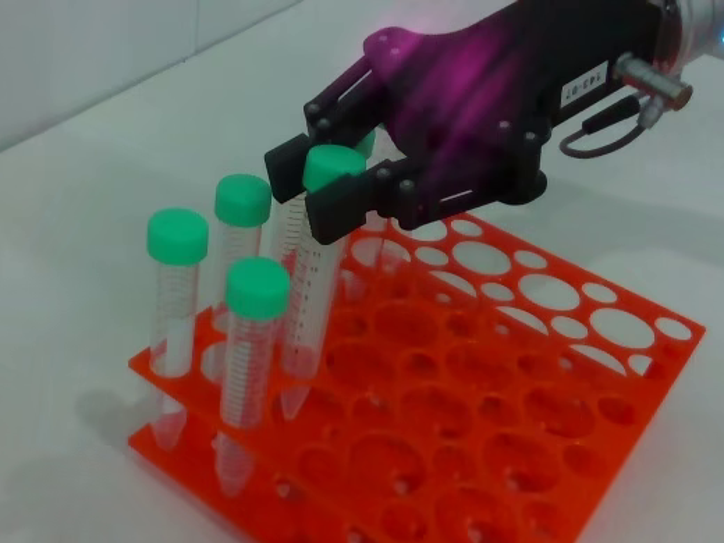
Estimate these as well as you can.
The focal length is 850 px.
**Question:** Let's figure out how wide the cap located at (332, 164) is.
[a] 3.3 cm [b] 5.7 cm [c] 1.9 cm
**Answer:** c

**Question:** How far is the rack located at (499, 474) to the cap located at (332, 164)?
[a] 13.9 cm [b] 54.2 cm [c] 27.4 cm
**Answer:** a

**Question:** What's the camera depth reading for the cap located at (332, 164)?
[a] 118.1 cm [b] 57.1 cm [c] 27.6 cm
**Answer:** c

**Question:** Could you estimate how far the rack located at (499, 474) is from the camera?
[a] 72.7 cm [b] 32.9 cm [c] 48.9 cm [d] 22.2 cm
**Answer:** b

